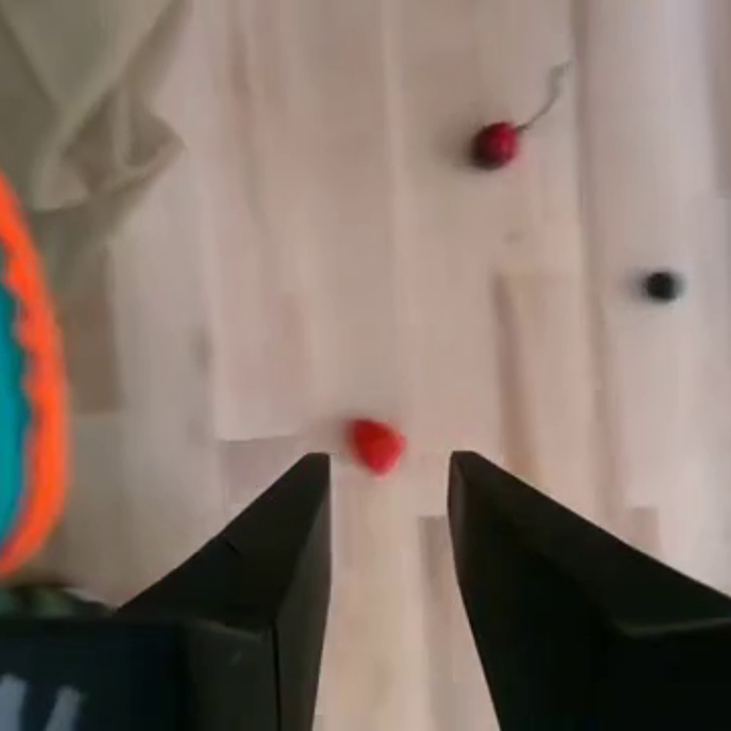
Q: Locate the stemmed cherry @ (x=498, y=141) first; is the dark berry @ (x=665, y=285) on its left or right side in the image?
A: Right
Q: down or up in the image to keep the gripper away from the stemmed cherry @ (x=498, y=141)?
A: Down
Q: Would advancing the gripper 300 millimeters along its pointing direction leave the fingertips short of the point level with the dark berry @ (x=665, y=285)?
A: No
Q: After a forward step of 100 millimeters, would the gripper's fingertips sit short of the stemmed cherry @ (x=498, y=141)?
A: Yes
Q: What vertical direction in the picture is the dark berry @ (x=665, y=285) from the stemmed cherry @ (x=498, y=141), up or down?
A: Down
